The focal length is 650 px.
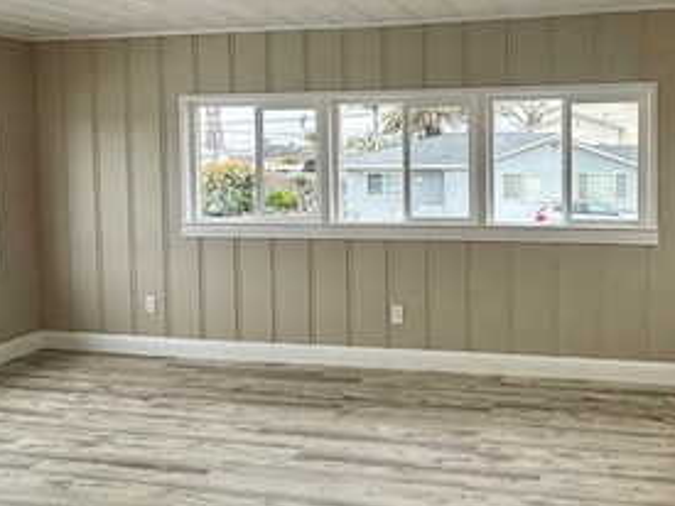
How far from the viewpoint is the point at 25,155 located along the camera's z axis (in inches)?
221

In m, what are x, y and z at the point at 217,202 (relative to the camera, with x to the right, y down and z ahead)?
(-0.87, -0.43, 5.32)

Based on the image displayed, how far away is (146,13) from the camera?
448 centimetres

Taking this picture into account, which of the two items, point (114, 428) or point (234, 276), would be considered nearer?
point (114, 428)

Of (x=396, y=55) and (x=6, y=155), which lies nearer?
(x=396, y=55)

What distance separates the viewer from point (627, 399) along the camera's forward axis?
398 centimetres

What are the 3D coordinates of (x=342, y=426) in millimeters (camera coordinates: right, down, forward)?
(78, 965, 3978)

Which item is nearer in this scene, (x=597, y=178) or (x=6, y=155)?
(x=597, y=178)

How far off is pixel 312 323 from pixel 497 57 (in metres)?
2.37

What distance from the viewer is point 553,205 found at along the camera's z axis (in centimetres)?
436

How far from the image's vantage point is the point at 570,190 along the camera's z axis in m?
4.28

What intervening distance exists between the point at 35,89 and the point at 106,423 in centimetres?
284

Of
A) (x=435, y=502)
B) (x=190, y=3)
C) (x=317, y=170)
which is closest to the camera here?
(x=435, y=502)

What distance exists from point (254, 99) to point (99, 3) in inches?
48.4

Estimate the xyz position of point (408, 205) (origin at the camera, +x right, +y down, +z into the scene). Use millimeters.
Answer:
(552, -370, 4741)

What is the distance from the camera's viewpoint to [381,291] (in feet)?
16.0

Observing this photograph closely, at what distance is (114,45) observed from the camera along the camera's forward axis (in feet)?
17.5

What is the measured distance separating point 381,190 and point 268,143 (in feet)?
3.14

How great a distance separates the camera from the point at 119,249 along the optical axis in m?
5.57

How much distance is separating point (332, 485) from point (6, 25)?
3948 mm

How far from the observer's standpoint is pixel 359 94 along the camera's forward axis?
4701 mm

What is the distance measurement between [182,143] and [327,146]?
45.8 inches

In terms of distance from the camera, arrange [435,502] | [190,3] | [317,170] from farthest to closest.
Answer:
[317,170]
[190,3]
[435,502]
